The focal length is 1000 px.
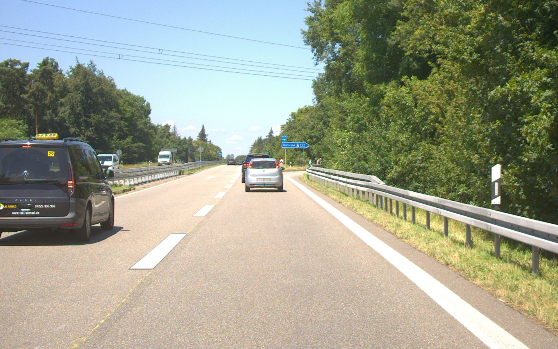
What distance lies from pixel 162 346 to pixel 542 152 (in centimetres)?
720

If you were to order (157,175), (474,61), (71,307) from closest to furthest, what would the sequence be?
(71,307), (474,61), (157,175)

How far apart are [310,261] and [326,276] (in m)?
1.90

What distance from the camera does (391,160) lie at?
146ft

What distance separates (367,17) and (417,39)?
1046cm

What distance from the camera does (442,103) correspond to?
34.4m

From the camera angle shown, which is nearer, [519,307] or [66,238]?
[519,307]

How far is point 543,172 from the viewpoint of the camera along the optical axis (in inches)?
607

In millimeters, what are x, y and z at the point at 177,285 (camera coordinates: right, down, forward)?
(-1231, 1400, 12289)

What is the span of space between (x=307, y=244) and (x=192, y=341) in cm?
1001

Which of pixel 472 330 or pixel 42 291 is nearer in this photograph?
pixel 472 330

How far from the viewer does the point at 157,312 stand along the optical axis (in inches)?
400

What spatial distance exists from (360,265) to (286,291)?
308 cm

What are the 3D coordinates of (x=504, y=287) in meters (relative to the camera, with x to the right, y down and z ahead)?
(2.63, 1.34, 11.54)

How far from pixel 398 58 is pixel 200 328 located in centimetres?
3983

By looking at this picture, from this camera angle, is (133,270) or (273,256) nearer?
(133,270)

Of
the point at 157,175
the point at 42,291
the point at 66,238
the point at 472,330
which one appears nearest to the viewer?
the point at 472,330

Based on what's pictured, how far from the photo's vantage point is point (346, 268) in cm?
1432

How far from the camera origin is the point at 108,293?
11.5 m

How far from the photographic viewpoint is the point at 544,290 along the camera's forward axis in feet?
37.6

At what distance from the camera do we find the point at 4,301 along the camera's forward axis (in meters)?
10.8

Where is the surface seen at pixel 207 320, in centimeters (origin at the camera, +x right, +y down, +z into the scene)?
(-67, 143, 955)

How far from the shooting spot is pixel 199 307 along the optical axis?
10.5 m
